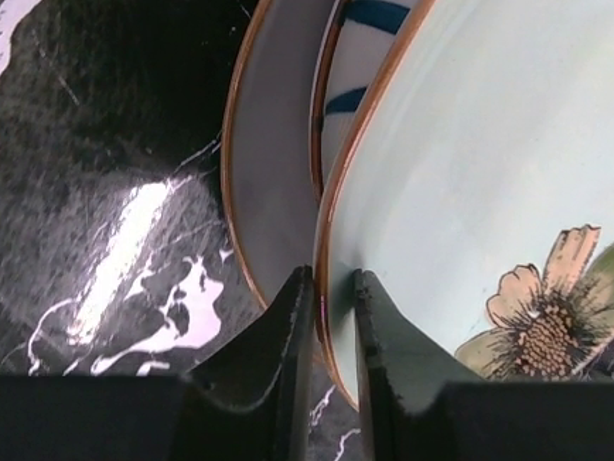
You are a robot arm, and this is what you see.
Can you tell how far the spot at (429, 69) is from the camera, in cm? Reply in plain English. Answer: It's 14.0 centimeters away.
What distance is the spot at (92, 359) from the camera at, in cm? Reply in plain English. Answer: 20.8 centimeters or so.
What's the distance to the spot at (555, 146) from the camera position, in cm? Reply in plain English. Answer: It's 17.3 centimeters away.
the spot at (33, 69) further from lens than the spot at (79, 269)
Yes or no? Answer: No.
